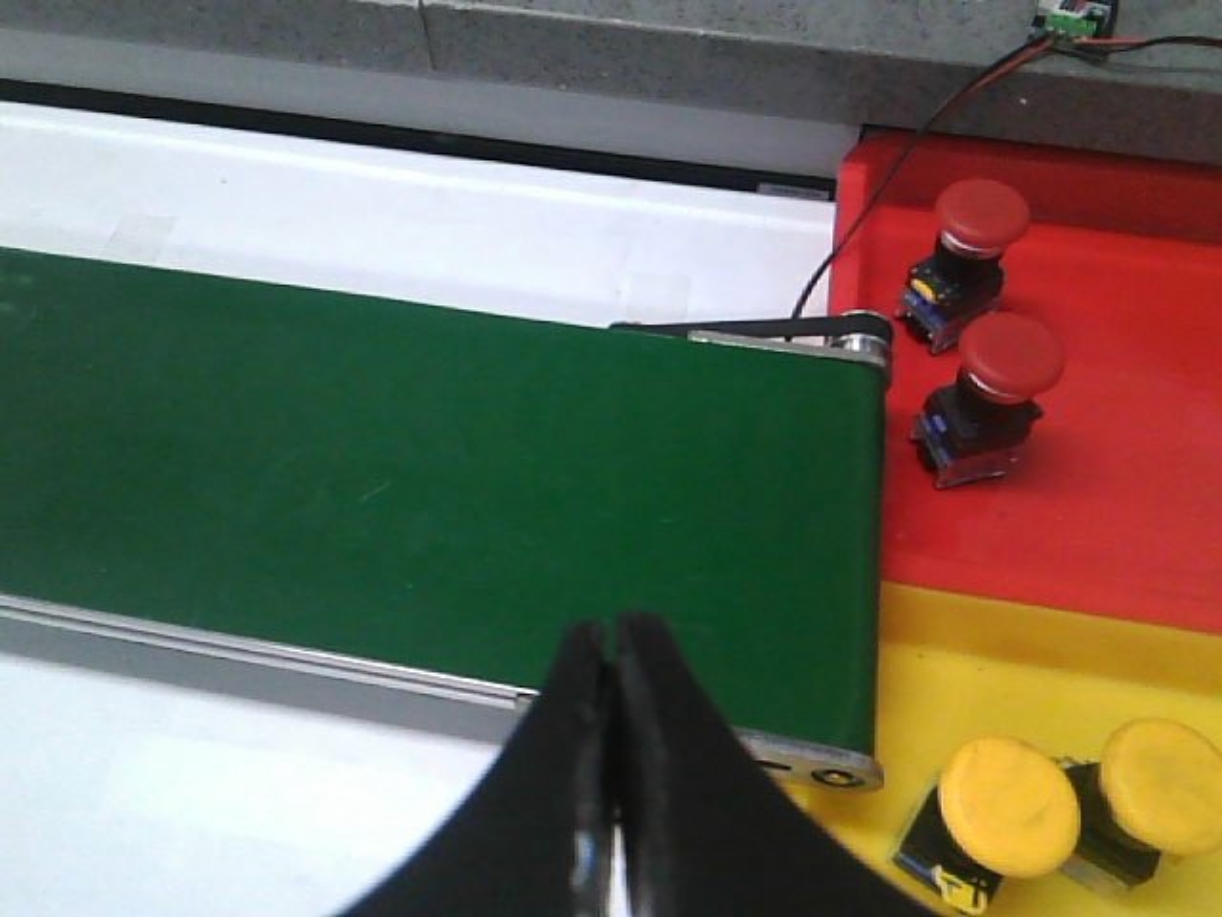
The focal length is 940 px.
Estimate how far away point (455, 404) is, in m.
0.356
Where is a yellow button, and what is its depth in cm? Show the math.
Location: (1007, 801)
Endpoints: (965, 851), (1053, 763)
Apparent size = √((1053 − 965)² + (851 − 763)²) = 124 px
Real size ≈ 3.6 cm
Depth = focal length × real size ÷ apparent size = 940 × 3.6 ÷ 124 = 27.3 cm
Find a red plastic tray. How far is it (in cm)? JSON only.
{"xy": [1104, 524], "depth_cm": 39.8}
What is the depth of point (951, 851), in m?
0.293
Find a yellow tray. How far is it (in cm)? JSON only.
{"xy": [969, 667], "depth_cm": 36.5}
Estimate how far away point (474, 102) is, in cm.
51.4
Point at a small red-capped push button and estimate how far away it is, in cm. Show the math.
Location: (1012, 354)
Endpoints: (967, 377), (1052, 334)
Apparent size = √((1052 − 967)² + (377 − 334)²) = 95 px
Real size ≈ 3.6 cm
Depth = focal length × real size ÷ apparent size = 940 × 3.6 ÷ 95 = 35.6 cm
